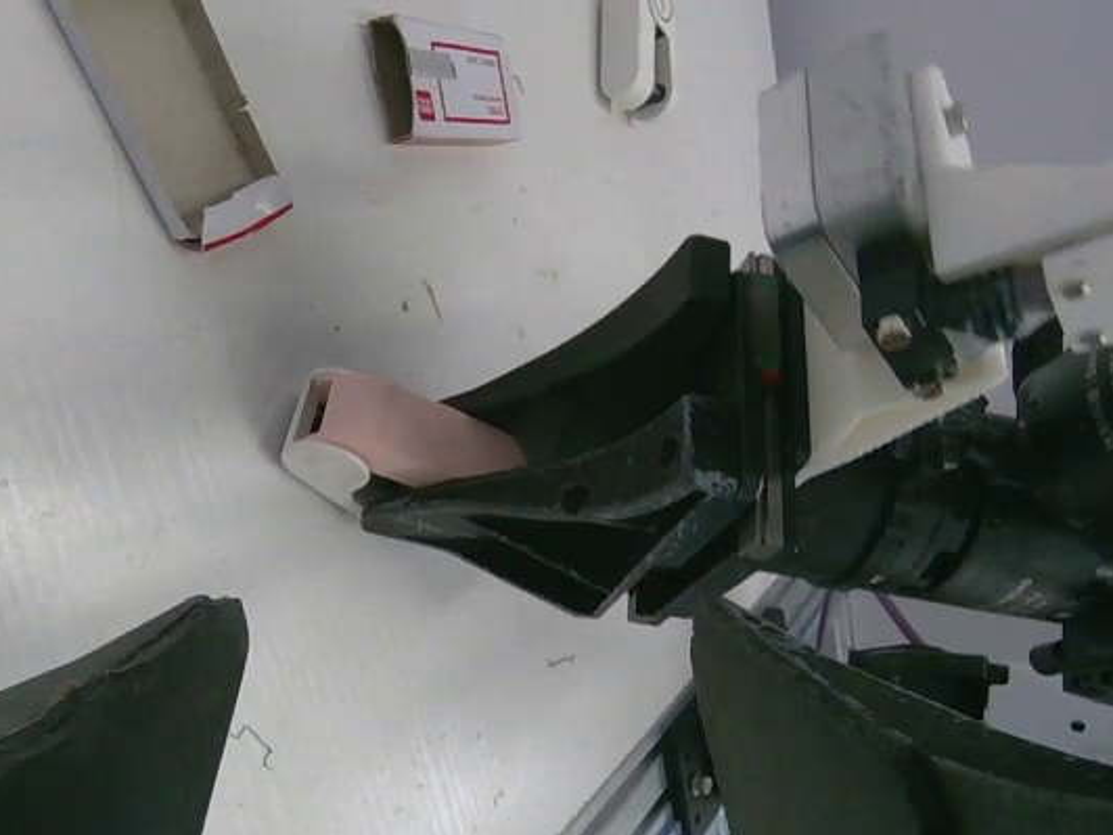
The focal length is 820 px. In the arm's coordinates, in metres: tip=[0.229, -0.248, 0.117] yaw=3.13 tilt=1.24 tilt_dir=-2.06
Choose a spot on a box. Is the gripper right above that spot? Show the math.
Box: pixel (151, 53)
Where the gripper would land: (153, 609)
Offset right in the picture ≈ -0.014 m
Offset up in the picture ≈ 0.144 m
Picture right, in the arm's axes = (cos(yaw), sin(yaw)) = (cos(3.13), sin(3.13)) = (-1.000, 0.012)
Picture up, in the arm's axes = (-sin(yaw), cos(yaw)) = (-0.012, -1.000)
Move = offset right * picture right + offset up * picture up = -0.014 * (-1.000, 0.012) + 0.144 * (-0.012, -1.000) = (0.012, -0.144) m
Target = tip + move = (0.229, -0.248) + (0.012, -0.144) = (0.241, -0.392) m
Length of the move = sqrt(0.012^2 + (-0.144)^2) = 0.144 m
Lined up (within 0.02 m)? 0.144 >= 0.02, so no
